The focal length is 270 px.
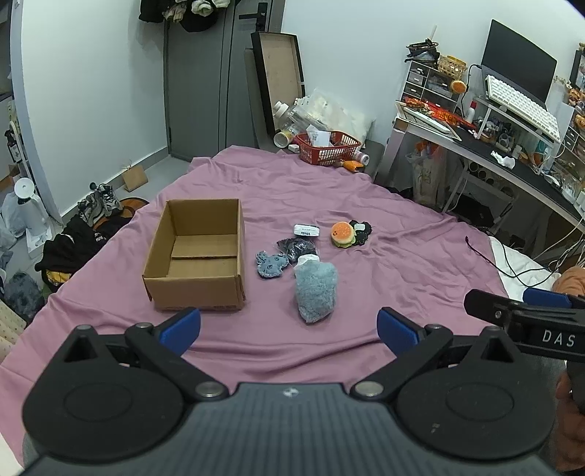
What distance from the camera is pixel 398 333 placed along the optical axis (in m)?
0.11

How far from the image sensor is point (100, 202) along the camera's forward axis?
117.9cm

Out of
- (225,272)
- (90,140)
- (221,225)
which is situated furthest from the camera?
(90,140)

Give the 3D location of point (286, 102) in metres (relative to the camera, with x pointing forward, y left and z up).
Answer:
(1.068, 0.009, 0.611)

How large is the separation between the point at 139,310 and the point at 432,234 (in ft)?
2.28

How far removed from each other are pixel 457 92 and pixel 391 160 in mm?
397

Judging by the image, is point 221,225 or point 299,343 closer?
point 299,343

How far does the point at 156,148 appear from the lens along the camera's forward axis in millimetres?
1596

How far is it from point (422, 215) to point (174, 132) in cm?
160.1

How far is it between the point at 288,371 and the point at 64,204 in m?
1.43

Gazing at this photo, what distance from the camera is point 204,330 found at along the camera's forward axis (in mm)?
409

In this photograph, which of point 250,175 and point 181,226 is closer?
point 181,226

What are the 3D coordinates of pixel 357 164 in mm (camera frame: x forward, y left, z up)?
(862, -227, 263)

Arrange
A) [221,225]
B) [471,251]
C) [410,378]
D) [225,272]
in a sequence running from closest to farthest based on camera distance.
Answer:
[410,378], [225,272], [221,225], [471,251]

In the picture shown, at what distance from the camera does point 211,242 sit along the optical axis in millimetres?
550

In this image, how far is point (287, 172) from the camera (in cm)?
76.7

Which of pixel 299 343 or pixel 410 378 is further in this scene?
pixel 299 343

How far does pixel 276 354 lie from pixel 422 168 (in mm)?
938

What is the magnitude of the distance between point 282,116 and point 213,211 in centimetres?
58.1

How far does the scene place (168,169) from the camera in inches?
62.71

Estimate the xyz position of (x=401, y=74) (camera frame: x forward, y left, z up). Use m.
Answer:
(0.917, -0.476, 0.712)

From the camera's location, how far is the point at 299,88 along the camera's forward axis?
111.8 centimetres

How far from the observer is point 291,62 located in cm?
101.6
